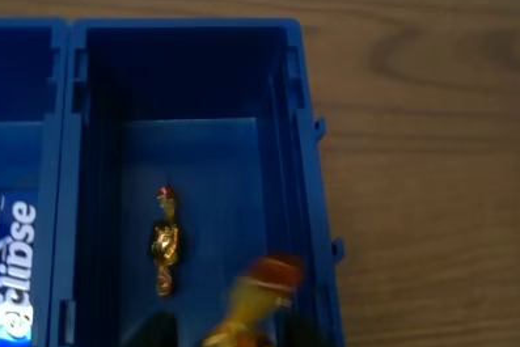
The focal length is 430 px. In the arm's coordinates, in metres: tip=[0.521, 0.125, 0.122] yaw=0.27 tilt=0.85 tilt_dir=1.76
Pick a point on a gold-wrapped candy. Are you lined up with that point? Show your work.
Gold-wrapped candy: at (165, 228)
Going straight down, the gripper lands at: (235, 312)
Error right in the picture ≈ -0.026 m
Error up in the picture ≈ 0.048 m
Picture right, in the arm's axes = (cos(yaw), sin(yaw)) = (cos(0.27), sin(0.27)) = (0.964, 0.267)
Picture up, in the arm's axes = (-sin(yaw), cos(yaw)) = (-0.267, 0.964)
Move = error right * picture right + error up * picture up = -0.026 * (0.964, 0.267) + 0.048 * (-0.267, 0.964) = (-0.038, 0.039) m
Goal = tip + move = (0.521, 0.125) + (-0.038, 0.039) = (0.483, 0.164) m
Length of the move = sqrt((-0.038)^2 + 0.039^2) = 0.054 m
Lined up (within 0.02 m)? 0.054 >= 0.02, so no
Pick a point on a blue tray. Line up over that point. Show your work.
Blue tray: at (189, 117)
Going straight down, the gripper lands at: (235, 312)
Error right in the picture ≈ -0.018 m
Error up in the picture ≈ 0.117 m
Picture right, in the arm's axes = (cos(yaw), sin(yaw)) = (cos(0.27), sin(0.27)) = (0.964, 0.267)
Picture up, in the arm's axes = (-sin(yaw), cos(yaw)) = (-0.267, 0.964)
Move = error right * picture right + error up * picture up = -0.018 * (0.964, 0.267) + 0.117 * (-0.267, 0.964) = (-0.049, 0.108) m
Goal = tip + move = (0.521, 0.125) + (-0.049, 0.108) = (0.472, 0.233) m
Length of the move = sqrt((-0.049)^2 + 0.108^2) = 0.119 m
Lined up already (within 0.02 m)? 0.119 >= 0.02, so no
